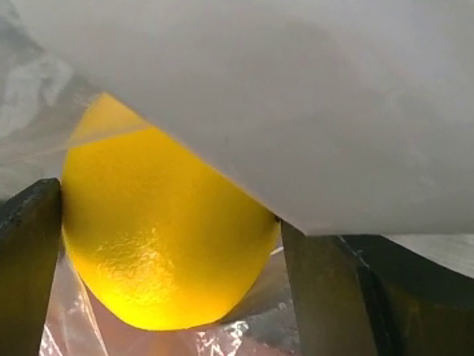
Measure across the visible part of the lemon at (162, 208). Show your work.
Real size ~ 4.9 cm
Edge pixels: (97, 297), (199, 159)
Size in the image = sqrt((199 - 97)**2 + (297 - 159)**2) = 172 px
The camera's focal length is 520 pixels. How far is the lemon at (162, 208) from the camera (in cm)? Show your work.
Depth = focal length * real size / size in the image = 520 * 4.9 / 172 = 14.8 cm
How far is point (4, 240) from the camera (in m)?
0.099
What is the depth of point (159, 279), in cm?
14.0
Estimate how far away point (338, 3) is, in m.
0.150
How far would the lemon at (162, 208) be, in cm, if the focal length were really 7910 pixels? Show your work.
Depth = focal length * real size / size in the image = 7910 * 4.9 / 172 = 225.3 cm
